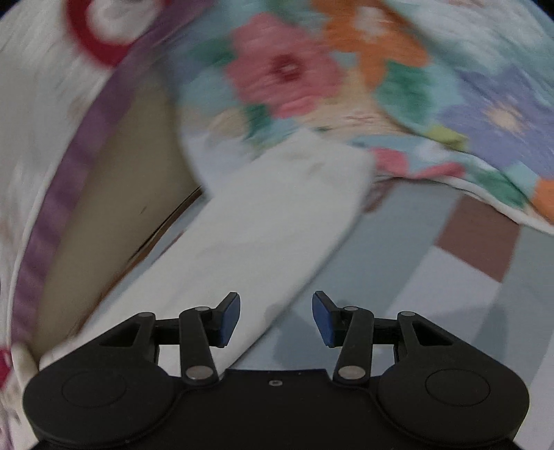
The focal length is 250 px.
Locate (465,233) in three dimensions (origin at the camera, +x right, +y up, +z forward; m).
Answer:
(0.140, 0.005, 0.151)

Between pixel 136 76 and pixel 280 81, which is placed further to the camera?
pixel 280 81

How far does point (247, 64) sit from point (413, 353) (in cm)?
33.0

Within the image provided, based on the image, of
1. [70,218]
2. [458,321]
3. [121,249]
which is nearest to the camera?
[458,321]

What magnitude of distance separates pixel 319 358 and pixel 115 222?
30.8 centimetres

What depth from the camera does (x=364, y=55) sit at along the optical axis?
0.243 meters

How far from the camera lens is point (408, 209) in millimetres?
188

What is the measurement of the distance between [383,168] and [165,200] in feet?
0.931

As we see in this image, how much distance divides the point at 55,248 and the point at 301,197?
0.323 m

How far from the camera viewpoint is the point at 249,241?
0.797 feet

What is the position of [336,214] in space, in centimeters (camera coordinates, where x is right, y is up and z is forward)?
(5.3, 2.2, 21.6)

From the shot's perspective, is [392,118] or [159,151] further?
[159,151]

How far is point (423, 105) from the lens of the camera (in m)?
0.200

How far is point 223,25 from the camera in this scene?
0.734 feet

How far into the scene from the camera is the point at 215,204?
0.289 metres

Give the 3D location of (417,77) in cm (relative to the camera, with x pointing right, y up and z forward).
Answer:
(14.8, 16.8, 19.7)

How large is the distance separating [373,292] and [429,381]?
0.119m

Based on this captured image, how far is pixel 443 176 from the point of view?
179 millimetres

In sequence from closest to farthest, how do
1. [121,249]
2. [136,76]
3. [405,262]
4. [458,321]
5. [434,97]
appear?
[458,321] < [405,262] < [434,97] < [136,76] < [121,249]

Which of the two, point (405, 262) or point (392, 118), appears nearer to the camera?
point (405, 262)

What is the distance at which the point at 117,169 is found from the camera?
10.86 inches

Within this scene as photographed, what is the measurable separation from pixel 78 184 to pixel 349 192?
306 mm

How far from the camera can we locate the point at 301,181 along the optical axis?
0.249 metres
